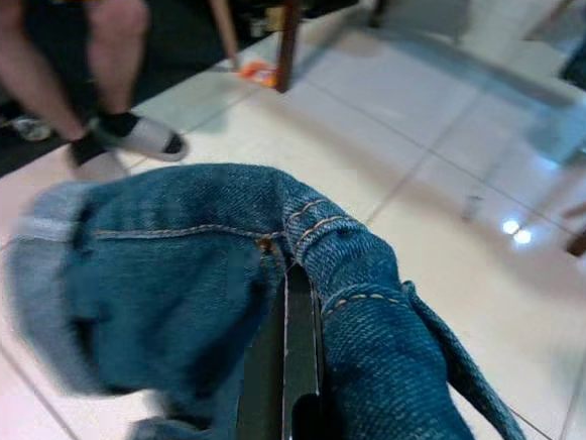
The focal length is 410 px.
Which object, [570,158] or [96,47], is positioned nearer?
[96,47]

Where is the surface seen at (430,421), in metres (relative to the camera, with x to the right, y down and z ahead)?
(0.022, 0.032, 0.066)

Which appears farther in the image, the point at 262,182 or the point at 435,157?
the point at 435,157

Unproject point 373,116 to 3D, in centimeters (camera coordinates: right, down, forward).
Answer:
(25.1, -32.0, 128.1)

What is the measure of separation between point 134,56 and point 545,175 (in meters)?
1.147

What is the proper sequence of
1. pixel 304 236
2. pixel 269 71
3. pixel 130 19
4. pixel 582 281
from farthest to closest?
pixel 269 71
pixel 582 281
pixel 130 19
pixel 304 236

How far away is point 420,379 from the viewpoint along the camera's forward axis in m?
0.073

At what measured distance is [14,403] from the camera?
744 mm

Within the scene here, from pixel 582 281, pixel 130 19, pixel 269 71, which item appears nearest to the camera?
pixel 130 19

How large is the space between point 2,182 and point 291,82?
84.9 centimetres

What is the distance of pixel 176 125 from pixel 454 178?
79.7 cm

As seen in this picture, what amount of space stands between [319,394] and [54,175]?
3.686 ft

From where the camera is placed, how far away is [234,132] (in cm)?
117.4

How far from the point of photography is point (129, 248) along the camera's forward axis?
0.157 metres

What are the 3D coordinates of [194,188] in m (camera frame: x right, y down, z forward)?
(-0.036, -0.011, 0.151)

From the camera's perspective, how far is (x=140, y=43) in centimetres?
82.9

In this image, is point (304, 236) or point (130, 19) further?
point (130, 19)

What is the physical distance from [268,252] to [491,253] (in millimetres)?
1036

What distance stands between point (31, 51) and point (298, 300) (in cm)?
92.4

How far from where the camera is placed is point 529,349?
0.902 metres

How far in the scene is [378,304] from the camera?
8.5 centimetres

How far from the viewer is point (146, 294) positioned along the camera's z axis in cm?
16.0

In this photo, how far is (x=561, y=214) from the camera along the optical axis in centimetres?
112.8
